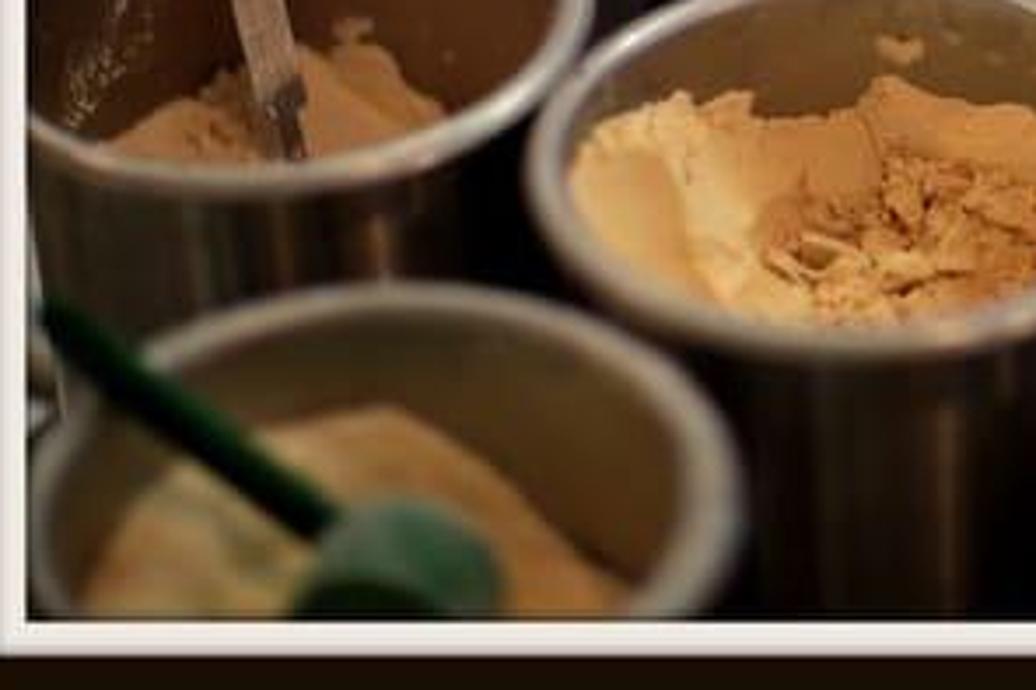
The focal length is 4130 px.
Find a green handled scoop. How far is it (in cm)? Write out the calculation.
Position in the image: (341, 537)
Endpoints: (43, 327), (488, 614)
Span in the image = √((488 - 43)² + (614 - 327)²) = 530 px
Actual span ≈ 11.5 cm
Depth = focal length · actual span / span in the image = 4130 · 11.5 / 530 = 89.6 cm
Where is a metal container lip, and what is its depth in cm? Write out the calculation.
Position in the image: (463, 302)
Endpoints: (85, 394), (729, 443)
Span in the image = √((729 - 85)² + (443 - 394)²) = 646 px
Actual span ≈ 14.0 cm
Depth = focal length · actual span / span in the image = 4130 · 14.0 / 646 = 89.5 cm
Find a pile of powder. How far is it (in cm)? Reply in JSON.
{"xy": [845, 204], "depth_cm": 105.3}
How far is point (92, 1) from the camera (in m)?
1.083
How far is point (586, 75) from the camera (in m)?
0.992
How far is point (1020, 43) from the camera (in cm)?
102.9
